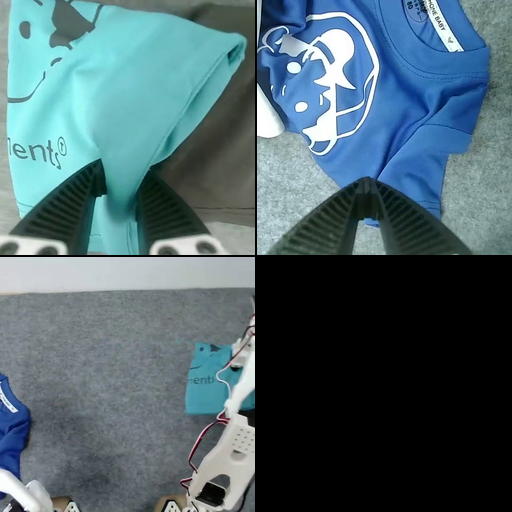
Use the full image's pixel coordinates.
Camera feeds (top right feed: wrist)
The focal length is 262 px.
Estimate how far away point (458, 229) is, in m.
0.246
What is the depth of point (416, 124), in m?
0.222
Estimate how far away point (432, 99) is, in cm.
22.1
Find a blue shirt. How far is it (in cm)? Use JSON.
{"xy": [416, 105], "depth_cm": 22.2}
